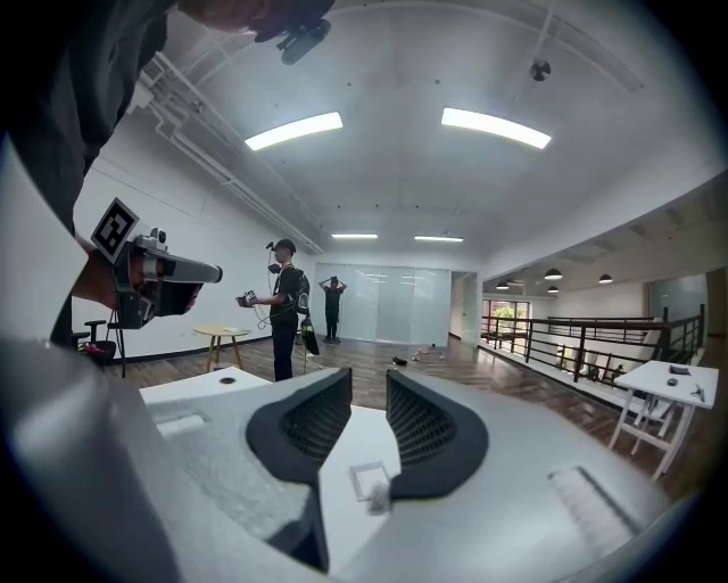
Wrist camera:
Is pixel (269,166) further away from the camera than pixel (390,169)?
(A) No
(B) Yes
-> A
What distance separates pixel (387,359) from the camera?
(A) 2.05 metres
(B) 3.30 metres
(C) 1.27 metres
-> B
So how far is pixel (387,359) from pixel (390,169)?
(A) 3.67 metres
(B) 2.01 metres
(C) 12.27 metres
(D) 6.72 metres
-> A
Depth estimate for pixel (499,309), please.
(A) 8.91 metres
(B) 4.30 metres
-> B
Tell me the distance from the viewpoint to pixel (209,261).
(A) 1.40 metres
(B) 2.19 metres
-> B
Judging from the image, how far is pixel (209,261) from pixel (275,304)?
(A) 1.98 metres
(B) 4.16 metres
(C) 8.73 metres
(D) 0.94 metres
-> A
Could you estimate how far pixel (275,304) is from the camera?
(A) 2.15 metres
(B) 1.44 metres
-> B
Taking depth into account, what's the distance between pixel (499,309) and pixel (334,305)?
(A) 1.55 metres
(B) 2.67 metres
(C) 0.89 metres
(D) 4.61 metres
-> D
